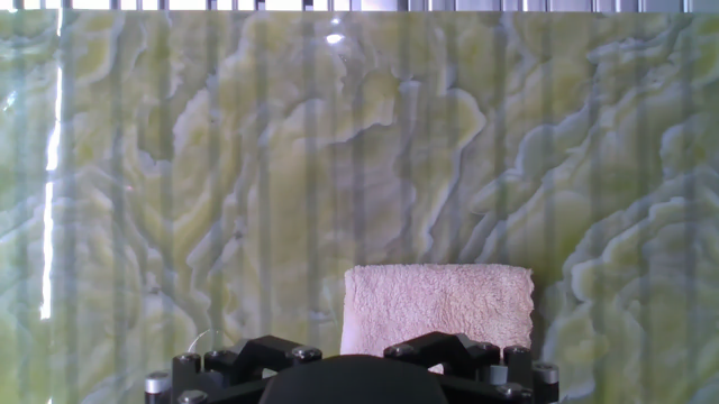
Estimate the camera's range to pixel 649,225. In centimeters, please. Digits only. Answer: 42.8
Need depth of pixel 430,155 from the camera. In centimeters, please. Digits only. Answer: 42.4
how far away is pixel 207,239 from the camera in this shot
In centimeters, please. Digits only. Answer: 42.0
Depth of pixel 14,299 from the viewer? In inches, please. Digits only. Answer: 16.4
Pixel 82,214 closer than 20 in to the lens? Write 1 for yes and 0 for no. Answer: 1
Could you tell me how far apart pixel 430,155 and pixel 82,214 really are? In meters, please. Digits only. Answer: 0.291
